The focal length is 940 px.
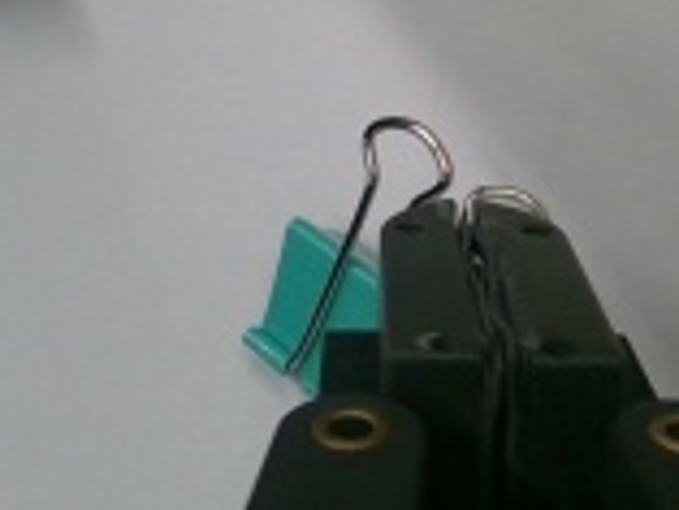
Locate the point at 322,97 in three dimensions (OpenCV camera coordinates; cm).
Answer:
(-0.4, -3.7, 21.6)

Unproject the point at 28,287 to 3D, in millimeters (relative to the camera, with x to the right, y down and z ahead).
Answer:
(-68, 7, 210)

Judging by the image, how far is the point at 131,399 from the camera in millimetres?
185

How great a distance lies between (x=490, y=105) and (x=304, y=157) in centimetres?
4.2

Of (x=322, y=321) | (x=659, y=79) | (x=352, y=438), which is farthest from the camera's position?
(x=659, y=79)

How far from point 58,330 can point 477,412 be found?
0.141m

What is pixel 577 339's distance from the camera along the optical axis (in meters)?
0.079

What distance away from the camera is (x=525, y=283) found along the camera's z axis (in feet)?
0.291

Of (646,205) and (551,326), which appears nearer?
(551,326)

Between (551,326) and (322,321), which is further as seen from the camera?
(322,321)

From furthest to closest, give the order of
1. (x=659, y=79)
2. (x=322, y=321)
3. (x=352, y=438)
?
(x=659, y=79), (x=322, y=321), (x=352, y=438)

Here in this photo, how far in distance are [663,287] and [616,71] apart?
0.054 meters

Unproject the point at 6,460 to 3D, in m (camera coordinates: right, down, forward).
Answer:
(-0.064, 0.040, 0.186)

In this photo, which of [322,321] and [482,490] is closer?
[482,490]

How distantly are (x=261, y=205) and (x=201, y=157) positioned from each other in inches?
0.91

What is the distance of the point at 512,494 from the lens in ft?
0.254

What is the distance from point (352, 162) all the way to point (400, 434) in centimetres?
13.6

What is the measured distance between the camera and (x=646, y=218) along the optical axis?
173 mm

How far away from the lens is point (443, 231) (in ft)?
0.353

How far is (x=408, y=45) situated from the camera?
0.218 metres

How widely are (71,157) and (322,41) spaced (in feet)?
0.221

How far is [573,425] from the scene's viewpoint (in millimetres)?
76

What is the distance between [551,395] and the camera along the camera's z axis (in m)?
0.076
